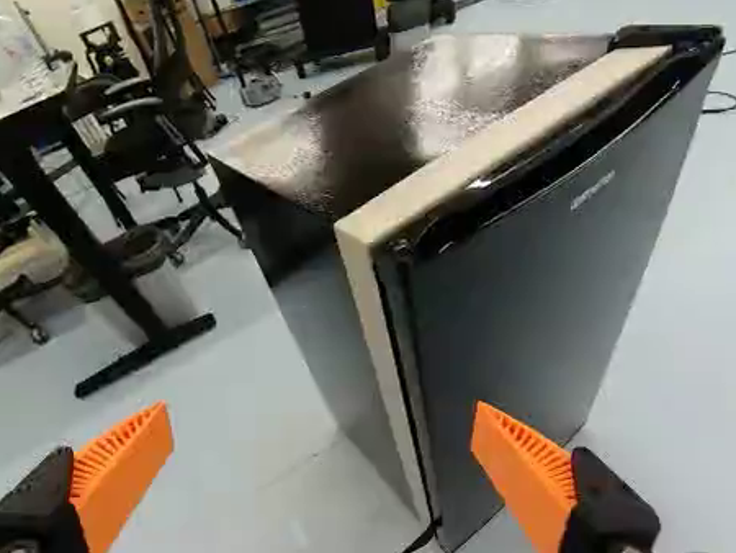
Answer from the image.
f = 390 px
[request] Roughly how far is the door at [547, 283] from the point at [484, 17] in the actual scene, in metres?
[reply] Around 4.563 m
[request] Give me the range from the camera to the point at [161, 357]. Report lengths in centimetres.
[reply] Around 138.3 cm
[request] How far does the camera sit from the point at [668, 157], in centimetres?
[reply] Around 50.7 cm
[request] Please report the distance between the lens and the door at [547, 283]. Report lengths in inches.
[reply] Around 17.8 in
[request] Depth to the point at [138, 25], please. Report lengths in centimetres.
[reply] Around 334.5 cm
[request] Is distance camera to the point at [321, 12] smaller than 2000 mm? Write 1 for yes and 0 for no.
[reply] 0
